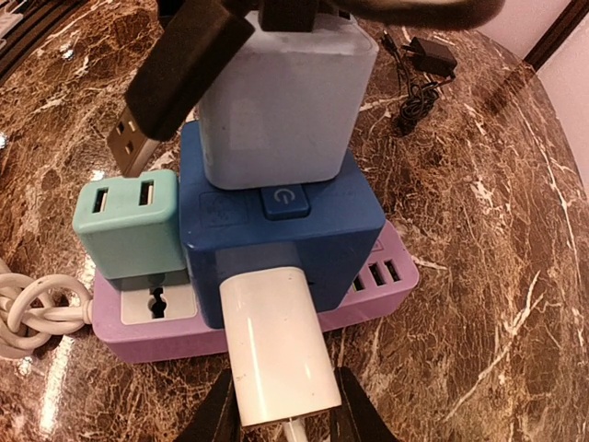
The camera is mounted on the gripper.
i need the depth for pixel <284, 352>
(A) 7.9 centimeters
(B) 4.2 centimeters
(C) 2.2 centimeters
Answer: A
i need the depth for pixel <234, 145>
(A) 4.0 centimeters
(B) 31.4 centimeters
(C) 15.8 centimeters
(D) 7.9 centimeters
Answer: D
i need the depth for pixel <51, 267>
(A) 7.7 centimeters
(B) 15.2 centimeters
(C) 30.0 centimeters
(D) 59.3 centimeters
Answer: B
